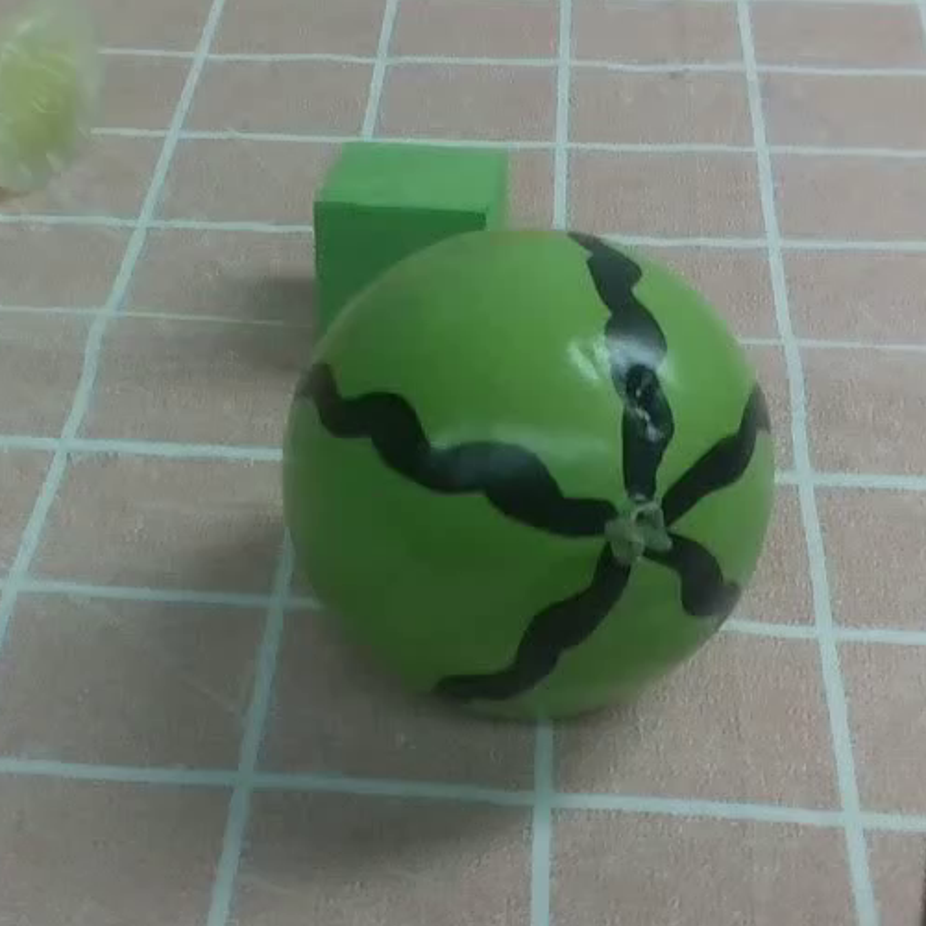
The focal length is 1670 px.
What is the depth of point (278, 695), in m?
0.291
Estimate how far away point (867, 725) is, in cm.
28.2
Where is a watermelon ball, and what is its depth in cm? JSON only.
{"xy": [527, 433], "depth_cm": 23.5}
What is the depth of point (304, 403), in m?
0.260
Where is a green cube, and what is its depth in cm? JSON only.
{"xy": [411, 193], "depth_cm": 33.1}
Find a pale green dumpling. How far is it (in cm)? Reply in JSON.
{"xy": [17, 109], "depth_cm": 42.3}
